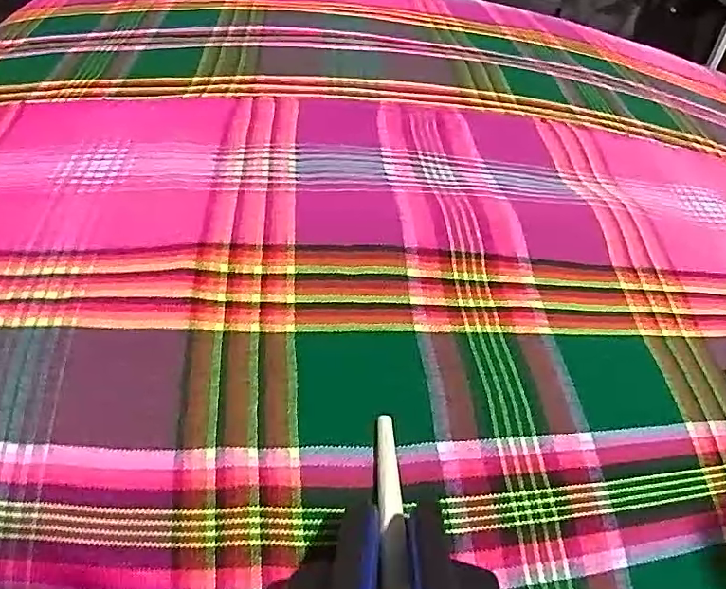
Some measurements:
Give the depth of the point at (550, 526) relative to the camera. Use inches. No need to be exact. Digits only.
5
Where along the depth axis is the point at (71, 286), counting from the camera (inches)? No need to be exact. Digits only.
6
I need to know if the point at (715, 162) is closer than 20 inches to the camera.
Yep
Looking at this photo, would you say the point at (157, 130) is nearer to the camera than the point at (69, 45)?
Yep
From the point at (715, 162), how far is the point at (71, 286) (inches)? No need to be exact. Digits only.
13
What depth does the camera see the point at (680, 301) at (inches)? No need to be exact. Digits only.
8
